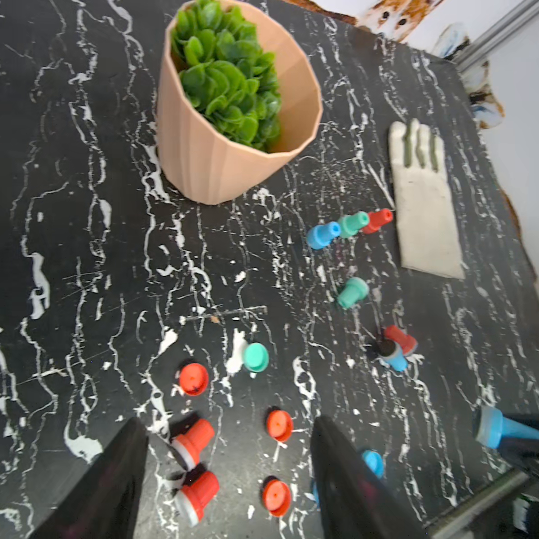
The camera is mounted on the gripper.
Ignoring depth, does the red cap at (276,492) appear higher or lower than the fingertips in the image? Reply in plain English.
The red cap at (276,492) is lower in the image.
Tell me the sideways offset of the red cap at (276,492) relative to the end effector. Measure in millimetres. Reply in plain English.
41 millimeters to the right to line up with the red cap at (276,492).
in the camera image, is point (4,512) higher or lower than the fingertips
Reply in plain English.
Point (4,512) is lower in the camera image.
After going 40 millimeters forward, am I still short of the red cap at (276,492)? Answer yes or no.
Yes
